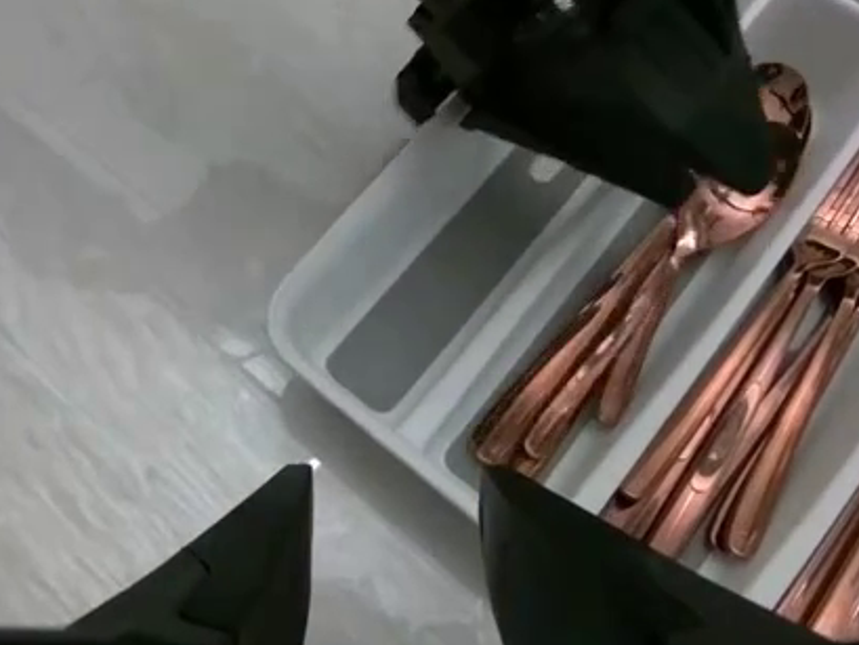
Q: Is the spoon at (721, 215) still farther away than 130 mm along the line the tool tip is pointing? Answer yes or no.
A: Yes
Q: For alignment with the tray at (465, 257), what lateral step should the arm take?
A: 42 mm right
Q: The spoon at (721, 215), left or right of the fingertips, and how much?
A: 138 mm right
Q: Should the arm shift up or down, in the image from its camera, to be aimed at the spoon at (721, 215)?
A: Up
